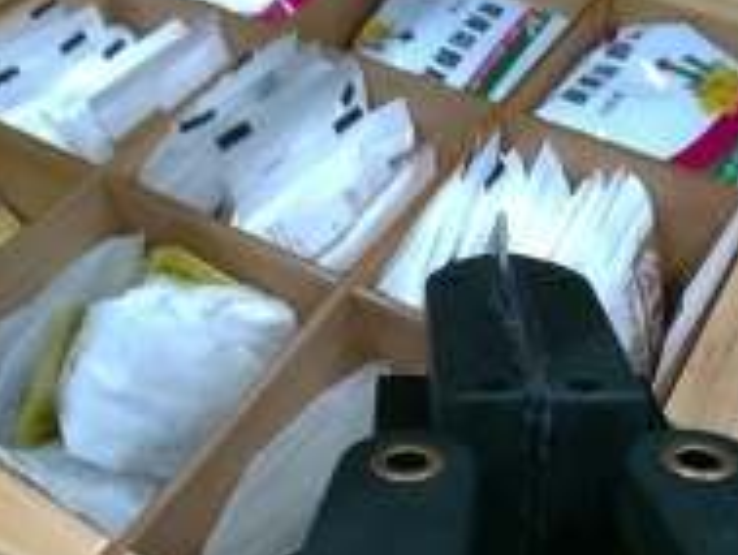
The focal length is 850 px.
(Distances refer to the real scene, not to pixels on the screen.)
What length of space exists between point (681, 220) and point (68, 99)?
0.165 m

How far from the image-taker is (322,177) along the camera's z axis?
211mm

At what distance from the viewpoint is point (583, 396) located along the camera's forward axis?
0.284ft

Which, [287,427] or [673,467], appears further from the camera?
[287,427]

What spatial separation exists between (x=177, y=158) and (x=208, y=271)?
32 mm

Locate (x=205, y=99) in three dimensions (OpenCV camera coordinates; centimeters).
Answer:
(-4.0, -4.4, 22.0)

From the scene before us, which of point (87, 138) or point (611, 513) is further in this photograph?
point (87, 138)

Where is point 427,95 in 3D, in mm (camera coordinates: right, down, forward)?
(16, -47, 224)

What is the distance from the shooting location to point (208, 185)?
0.678 ft

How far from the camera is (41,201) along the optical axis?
23.0 centimetres

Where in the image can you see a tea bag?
(501,244)

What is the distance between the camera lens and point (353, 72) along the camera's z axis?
230mm

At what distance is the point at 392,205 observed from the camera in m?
0.202

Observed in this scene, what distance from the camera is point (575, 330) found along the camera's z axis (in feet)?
0.339

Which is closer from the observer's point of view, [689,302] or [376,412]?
[376,412]

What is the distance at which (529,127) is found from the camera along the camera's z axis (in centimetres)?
21.1
